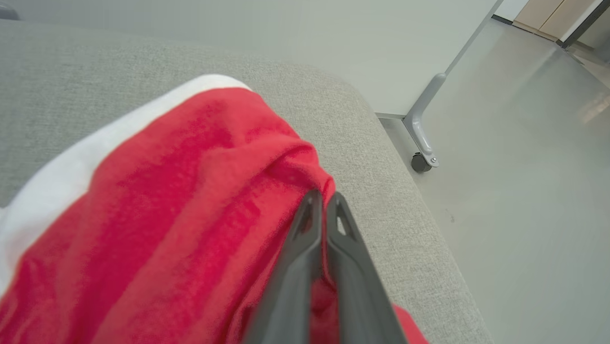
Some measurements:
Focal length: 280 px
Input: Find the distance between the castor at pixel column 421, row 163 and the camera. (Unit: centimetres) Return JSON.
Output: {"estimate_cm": 84.2}
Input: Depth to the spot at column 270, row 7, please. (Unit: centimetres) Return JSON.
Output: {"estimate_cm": 53.2}
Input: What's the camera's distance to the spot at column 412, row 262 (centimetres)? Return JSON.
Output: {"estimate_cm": 20.8}
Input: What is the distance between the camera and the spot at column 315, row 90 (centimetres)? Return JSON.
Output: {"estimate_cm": 31.8}
